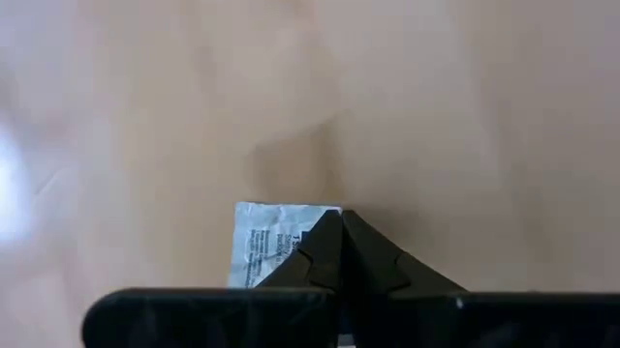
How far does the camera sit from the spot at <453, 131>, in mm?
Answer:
95
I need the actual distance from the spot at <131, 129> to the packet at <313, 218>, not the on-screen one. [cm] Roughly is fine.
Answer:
7
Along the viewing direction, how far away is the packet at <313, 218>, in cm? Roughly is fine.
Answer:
10
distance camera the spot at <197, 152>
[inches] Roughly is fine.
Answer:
4
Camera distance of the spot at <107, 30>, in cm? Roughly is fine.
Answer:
11
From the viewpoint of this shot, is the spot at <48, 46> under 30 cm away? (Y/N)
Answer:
Y
